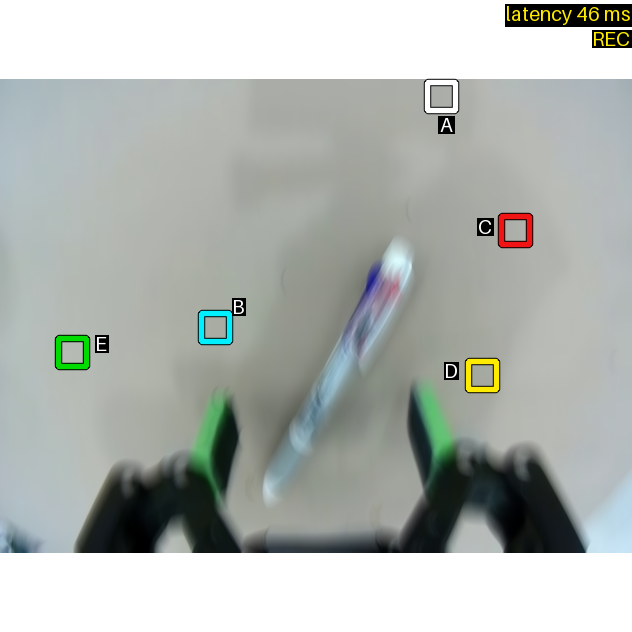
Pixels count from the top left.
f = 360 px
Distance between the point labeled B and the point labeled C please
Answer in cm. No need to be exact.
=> 12
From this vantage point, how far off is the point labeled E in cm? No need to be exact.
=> 15
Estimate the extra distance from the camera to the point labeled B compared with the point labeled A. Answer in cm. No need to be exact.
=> 4
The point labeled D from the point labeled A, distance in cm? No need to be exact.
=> 12
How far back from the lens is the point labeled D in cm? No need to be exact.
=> 15
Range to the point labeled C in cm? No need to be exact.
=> 12
